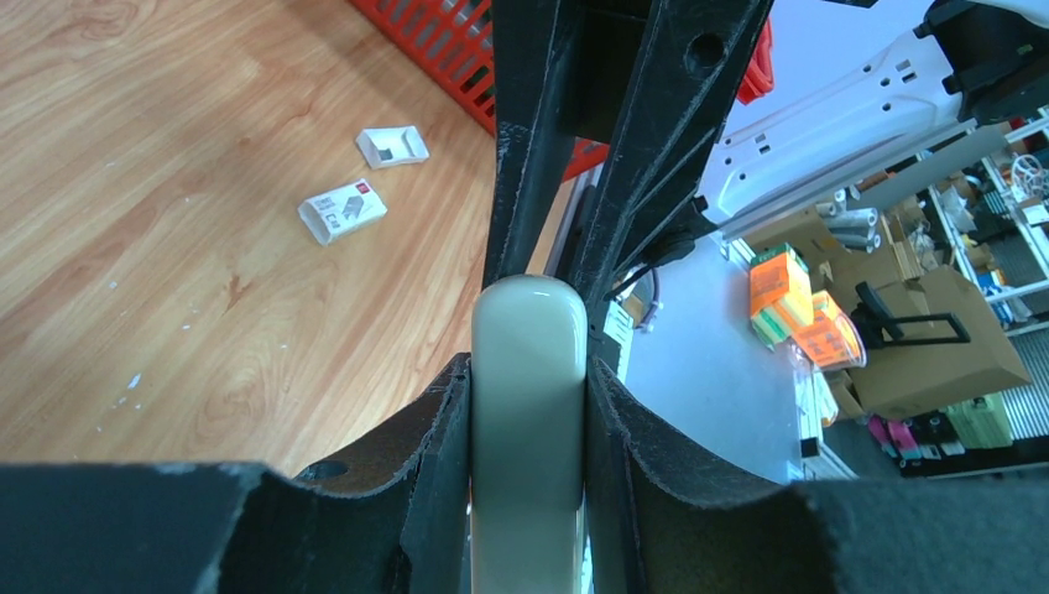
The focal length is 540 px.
Query: Grasp planning: width of the small white box at (340, 210)? Give it in centimeters. Tell me briefly.
Result: 3.2cm, roughly.
Query: How much does the small white box at (340, 210) measure along its longest side? Give it in centimeters. Tell me briefly.
Result: That's around 5.4cm.
